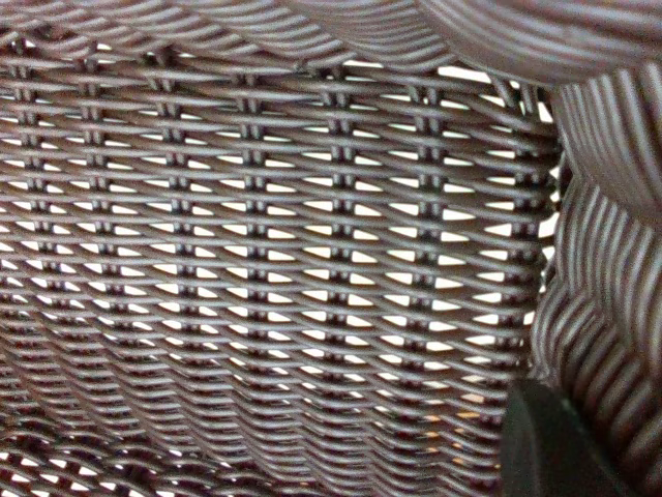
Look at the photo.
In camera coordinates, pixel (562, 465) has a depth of 9.4 centimetres.
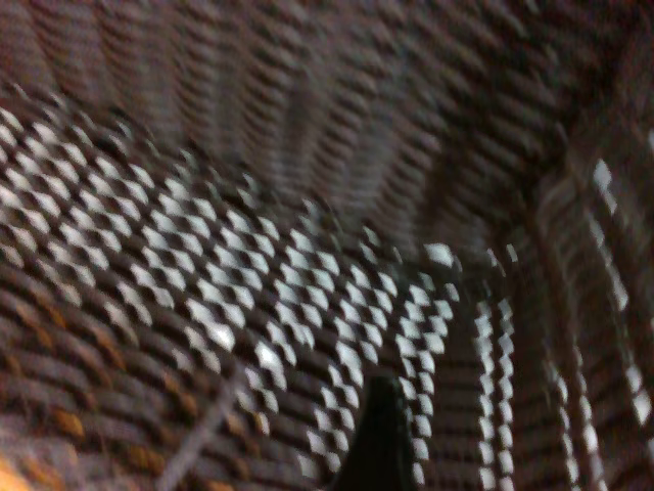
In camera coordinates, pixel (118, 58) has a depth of 20.7 centimetres.
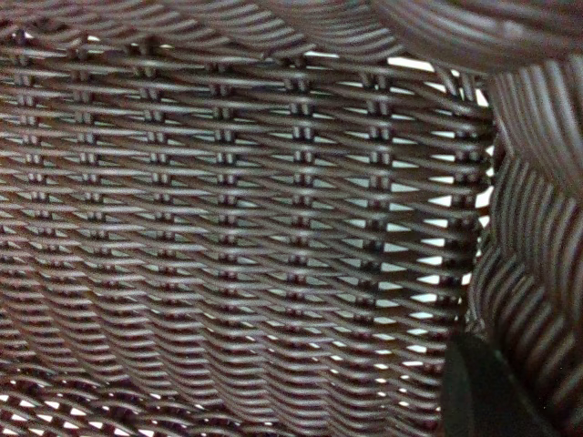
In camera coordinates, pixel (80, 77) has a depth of 17.8 centimetres.
